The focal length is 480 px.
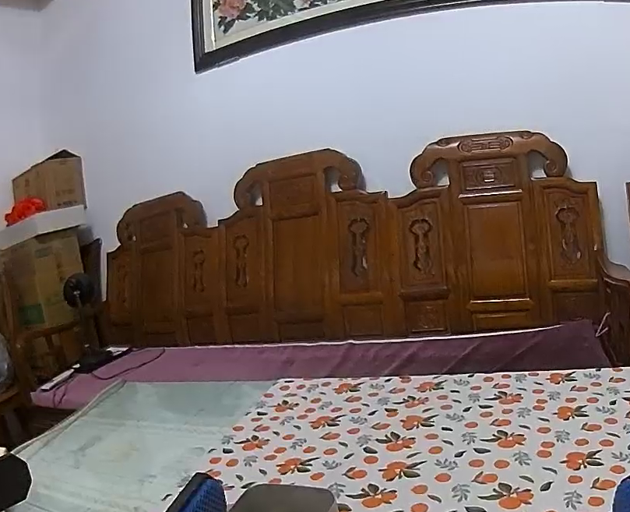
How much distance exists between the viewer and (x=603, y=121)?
134.2 centimetres

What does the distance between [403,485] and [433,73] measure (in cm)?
140.9

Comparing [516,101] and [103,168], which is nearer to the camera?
[516,101]

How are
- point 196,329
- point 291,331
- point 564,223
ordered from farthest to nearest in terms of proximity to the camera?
point 196,329 → point 291,331 → point 564,223

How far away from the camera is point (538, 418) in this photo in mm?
647

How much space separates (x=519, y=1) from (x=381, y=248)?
40.04 inches

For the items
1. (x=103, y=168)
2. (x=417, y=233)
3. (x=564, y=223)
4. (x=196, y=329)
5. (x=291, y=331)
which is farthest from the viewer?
(x=103, y=168)

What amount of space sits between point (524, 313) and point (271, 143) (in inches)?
44.49

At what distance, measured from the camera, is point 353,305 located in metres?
1.654

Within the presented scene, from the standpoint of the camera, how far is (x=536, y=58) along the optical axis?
1415 mm

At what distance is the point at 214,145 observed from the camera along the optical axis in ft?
6.434

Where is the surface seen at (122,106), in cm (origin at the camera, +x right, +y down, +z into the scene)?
(-96.3, -75.5, 215.8)

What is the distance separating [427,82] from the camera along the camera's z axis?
5.185 feet

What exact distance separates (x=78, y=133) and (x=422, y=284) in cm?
198.0

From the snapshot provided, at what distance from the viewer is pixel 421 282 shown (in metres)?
1.562

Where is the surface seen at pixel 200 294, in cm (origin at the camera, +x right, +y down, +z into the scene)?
(-47.7, 14.6, 195.3)

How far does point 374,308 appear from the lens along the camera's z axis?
162.1cm

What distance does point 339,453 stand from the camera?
67.7 centimetres

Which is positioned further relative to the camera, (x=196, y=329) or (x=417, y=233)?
(x=196, y=329)

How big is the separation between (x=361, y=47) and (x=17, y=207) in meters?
1.777

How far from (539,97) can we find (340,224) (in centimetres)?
81.9

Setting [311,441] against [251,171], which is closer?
[311,441]

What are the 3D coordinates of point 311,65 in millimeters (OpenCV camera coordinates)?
(-43, -733, 1748)
